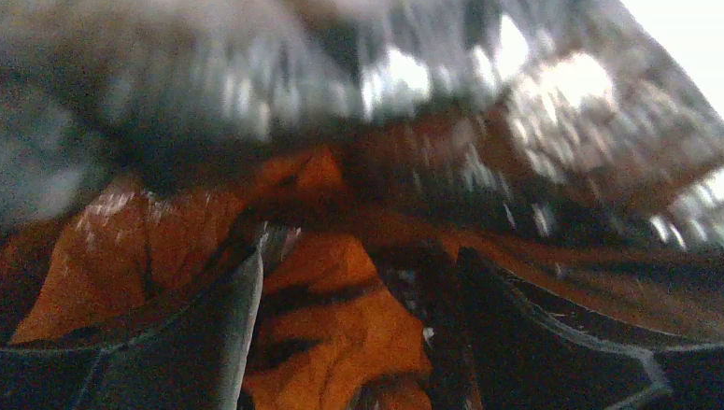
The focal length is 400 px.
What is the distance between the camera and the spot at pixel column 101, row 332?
74 millimetres
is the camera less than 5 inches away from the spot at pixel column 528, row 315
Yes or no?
Yes
